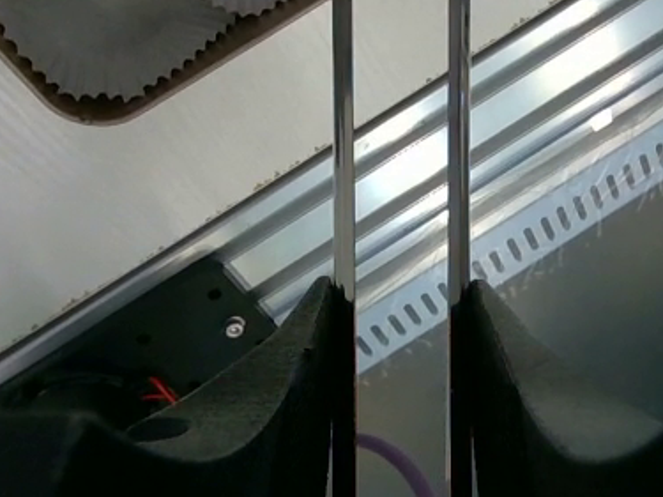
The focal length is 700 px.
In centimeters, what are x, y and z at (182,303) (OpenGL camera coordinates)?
(-7.1, -2.6, -34.9)

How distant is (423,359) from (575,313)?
100 millimetres

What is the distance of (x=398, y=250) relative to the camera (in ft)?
1.190

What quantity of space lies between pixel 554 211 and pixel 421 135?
96 mm

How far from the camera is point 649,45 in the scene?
1.082 feet

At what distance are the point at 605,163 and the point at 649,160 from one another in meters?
0.029

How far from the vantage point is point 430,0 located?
0.295 meters

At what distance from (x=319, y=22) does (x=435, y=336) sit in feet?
0.646

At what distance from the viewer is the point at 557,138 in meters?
0.348

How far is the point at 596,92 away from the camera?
0.338m

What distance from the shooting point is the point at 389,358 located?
403mm

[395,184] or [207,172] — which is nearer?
[207,172]

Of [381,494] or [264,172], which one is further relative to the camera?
[381,494]

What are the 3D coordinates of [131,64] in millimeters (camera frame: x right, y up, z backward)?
(-72, 67, -259)

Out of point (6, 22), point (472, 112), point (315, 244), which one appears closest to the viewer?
point (6, 22)

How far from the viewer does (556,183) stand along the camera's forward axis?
0.362 m

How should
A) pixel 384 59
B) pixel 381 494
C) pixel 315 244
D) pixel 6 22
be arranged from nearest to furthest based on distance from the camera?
pixel 6 22 → pixel 384 59 → pixel 315 244 → pixel 381 494

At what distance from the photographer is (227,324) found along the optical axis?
0.361 metres

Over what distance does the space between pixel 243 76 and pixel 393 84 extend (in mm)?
67

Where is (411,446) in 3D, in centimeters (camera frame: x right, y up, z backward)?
(5.2, -12.7, -45.0)

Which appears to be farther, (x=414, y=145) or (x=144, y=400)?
(x=144, y=400)

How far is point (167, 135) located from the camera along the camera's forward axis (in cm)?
30.3

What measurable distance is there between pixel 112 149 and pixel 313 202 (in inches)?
3.64
